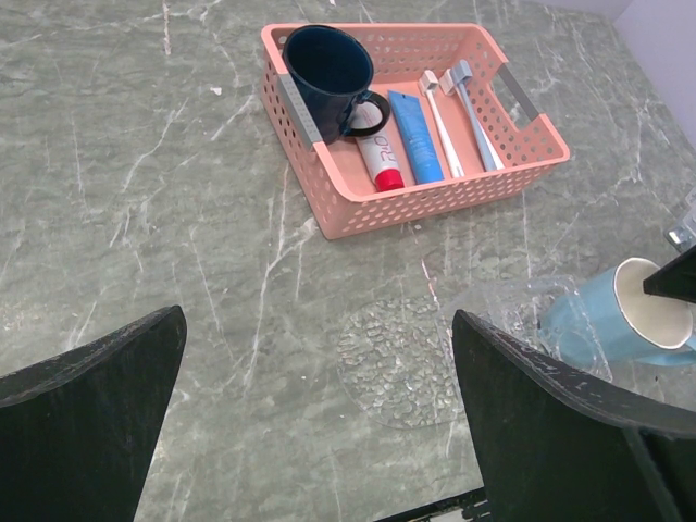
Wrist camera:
[request] In the frame, is the light blue mug at (639, 323) left or right of the gripper jaws?
[reply] Right
[request] In the picture, does the path from the dark blue mug at (328, 62) to the light blue mug at (639, 323) go down or up?
[reply] Down
[request] The dark blue mug at (328, 62) doesn't move. Which way, right or left, does the light blue mug at (639, 323) need to travel in the image to reach it?
[reply] Left
